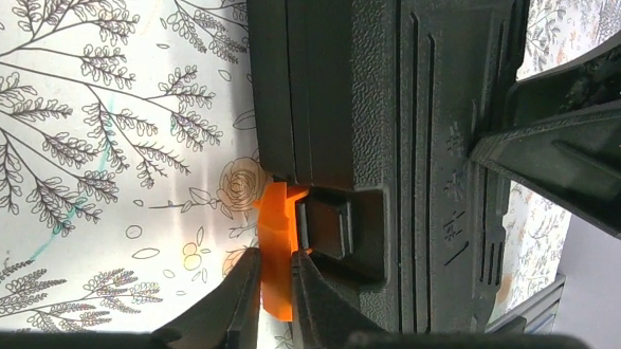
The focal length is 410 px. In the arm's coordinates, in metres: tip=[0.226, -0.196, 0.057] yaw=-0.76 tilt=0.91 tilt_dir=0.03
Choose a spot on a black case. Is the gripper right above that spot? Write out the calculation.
Black case: pixel (389, 47)
Going straight down, the gripper lands at: (204, 225)
Offset right in the picture: about 0.034 m
Offset up in the picture: about 0.073 m
Picture right, in the arm's axes = (cos(yaw), sin(yaw)) = (cos(-0.76), sin(-0.76)) = (0.725, -0.689)
Picture up, in the arm's axes = (-sin(yaw), cos(yaw)) = (0.689, 0.725)
Move = offset right * picture right + offset up * picture up = 0.034 * (0.725, -0.689) + 0.073 * (0.689, 0.725) = (0.075, 0.029) m
Goal = tip + move = (0.226, -0.196) + (0.075, 0.029) = (0.301, -0.167) m
Distance to move = sqrt(0.075^2 + 0.029^2) = 0.080 m
Lined up (within 0.02 m)? 0.080 >= 0.02, so no
